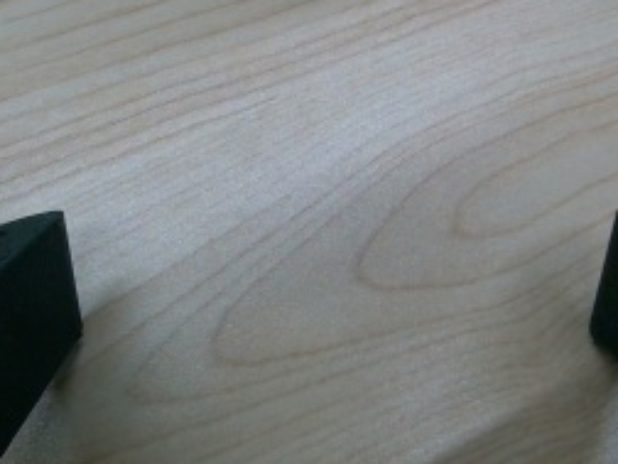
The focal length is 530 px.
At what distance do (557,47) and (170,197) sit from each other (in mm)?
95

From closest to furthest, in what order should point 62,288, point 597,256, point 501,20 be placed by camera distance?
point 62,288
point 597,256
point 501,20

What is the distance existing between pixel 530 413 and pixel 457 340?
17 millimetres

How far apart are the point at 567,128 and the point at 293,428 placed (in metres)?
0.085

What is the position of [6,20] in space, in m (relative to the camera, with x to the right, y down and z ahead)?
(-0.071, -0.050, 0.121)

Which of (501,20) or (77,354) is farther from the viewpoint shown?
(501,20)

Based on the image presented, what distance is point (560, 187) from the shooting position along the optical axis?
4.33 inches

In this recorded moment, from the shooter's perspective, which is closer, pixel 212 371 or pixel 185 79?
pixel 212 371

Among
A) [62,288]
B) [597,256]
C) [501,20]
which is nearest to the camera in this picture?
[62,288]

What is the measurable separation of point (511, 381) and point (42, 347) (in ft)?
0.251

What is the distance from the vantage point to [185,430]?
8.9 cm

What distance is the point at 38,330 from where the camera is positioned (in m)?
0.072

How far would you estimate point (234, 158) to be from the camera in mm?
110

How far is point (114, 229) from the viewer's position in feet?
0.336

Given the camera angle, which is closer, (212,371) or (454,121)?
(212,371)

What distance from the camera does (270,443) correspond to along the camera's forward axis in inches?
3.48

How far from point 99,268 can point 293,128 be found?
48 mm

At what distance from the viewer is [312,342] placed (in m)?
0.095

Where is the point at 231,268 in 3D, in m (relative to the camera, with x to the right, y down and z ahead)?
(-0.015, 0.007, 0.100)

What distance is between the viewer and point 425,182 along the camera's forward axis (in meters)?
0.109

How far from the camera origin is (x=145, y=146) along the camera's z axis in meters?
0.110

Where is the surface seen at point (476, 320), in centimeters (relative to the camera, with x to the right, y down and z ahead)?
(3.1, 1.6, 9.8)

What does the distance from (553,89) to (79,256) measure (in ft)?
0.350
